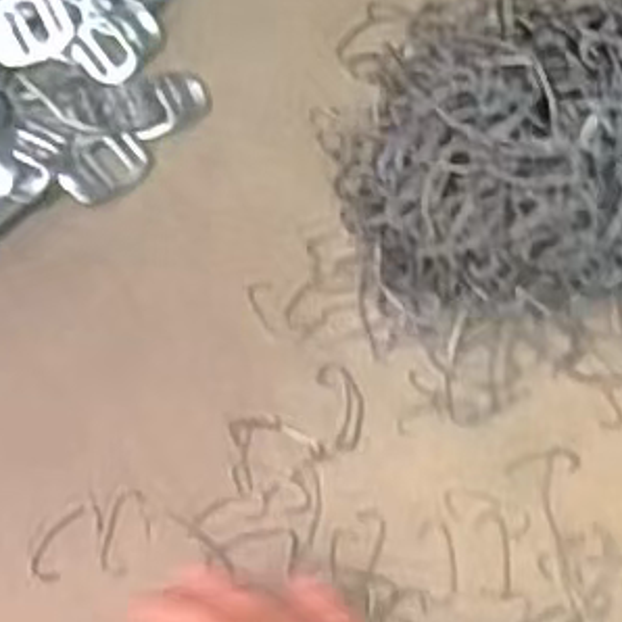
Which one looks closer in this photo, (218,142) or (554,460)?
(554,460)

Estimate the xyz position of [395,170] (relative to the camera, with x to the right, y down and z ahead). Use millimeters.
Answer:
(34, -56, 516)

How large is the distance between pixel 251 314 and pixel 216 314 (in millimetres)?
15

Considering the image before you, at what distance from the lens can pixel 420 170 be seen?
50.9 cm

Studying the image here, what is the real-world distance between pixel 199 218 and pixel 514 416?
16.0 centimetres

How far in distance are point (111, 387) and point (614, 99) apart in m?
0.228

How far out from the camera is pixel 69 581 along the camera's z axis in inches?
19.26

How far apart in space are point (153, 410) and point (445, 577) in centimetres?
13.4

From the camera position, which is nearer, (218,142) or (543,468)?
(543,468)

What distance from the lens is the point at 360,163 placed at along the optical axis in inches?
20.71

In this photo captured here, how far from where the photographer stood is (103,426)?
1.694 feet

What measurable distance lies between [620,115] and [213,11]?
0.211 metres

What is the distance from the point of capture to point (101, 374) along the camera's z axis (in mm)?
526

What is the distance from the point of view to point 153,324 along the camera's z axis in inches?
21.03

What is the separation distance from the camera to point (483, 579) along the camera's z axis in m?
0.486

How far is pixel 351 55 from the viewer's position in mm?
592

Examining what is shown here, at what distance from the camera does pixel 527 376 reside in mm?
521

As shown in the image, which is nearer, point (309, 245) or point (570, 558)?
point (570, 558)

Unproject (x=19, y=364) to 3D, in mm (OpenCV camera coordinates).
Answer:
(-119, 22, 529)

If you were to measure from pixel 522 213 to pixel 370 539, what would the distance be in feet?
0.459

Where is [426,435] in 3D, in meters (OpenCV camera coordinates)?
(0.046, 0.050, 0.512)
